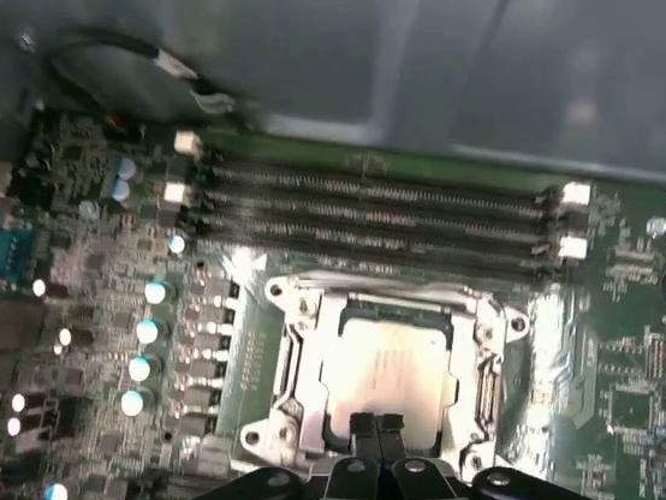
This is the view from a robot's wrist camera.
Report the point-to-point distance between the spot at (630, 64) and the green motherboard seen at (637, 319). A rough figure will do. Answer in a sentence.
The real-world distance between the spot at (630, 64) and the green motherboard seen at (637, 319) is approximately 104 millimeters.

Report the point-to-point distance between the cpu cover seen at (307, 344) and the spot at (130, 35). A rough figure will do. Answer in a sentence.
The real-world distance between the cpu cover seen at (307, 344) and the spot at (130, 35) is approximately 118 millimeters.

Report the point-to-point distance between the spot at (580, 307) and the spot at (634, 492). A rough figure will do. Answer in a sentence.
The real-world distance between the spot at (580, 307) and the spot at (634, 492) is approximately 69 millimeters.

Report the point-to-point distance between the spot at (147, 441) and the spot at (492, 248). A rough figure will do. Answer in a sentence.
The real-world distance between the spot at (147, 441) and the spot at (492, 248) is approximately 151 millimeters.

